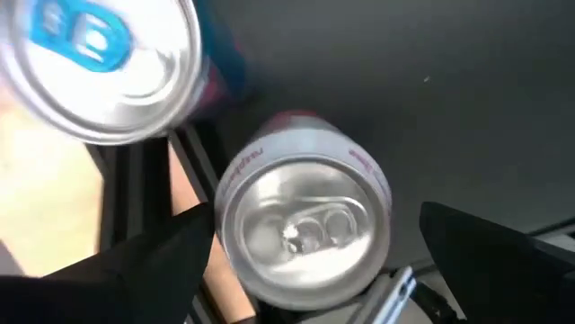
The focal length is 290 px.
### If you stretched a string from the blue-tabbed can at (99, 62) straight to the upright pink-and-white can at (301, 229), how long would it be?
7.1 cm.

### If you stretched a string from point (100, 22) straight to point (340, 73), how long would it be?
15.5 cm.

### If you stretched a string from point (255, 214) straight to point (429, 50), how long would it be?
17.2 cm.

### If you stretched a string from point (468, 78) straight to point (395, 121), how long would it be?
5.5 cm.

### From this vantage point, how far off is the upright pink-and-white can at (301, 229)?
9.2 cm.

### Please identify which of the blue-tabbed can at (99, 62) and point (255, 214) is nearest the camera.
The blue-tabbed can at (99, 62).

